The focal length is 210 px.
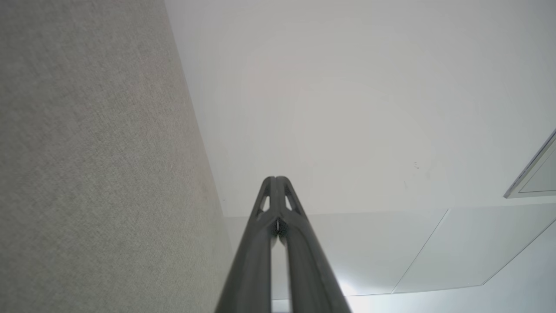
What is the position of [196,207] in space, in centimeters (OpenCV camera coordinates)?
(-13.3, 9.9, 36.5)

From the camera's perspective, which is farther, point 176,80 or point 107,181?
point 176,80

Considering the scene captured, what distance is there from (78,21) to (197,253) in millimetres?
340

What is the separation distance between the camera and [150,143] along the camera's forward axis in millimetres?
241

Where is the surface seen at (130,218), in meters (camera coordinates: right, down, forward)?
(-0.137, 0.066, 0.202)

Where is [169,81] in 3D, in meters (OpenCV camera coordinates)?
(-0.148, -0.096, 0.300)

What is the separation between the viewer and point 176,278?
284mm

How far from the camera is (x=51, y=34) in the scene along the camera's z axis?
0.133 m

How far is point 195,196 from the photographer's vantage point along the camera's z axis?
360mm

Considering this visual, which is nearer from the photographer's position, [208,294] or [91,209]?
[91,209]

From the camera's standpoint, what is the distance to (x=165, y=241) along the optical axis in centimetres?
26.1

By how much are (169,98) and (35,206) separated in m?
0.200

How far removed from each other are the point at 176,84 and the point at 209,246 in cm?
31.1

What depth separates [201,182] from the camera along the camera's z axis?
1.311 ft

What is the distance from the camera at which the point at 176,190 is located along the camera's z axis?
0.295 metres

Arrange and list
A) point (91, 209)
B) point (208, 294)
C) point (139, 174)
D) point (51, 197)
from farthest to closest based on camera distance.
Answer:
point (208, 294) → point (139, 174) → point (91, 209) → point (51, 197)

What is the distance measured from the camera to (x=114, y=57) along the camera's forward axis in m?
0.193

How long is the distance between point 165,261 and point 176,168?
0.388ft

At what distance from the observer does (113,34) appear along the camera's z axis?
0.192 m

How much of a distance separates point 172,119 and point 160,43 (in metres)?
0.101

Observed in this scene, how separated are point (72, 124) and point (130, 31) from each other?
0.128 metres

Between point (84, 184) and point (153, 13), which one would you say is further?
point (153, 13)

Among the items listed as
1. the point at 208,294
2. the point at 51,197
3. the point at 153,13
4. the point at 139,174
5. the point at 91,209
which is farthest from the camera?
the point at 208,294
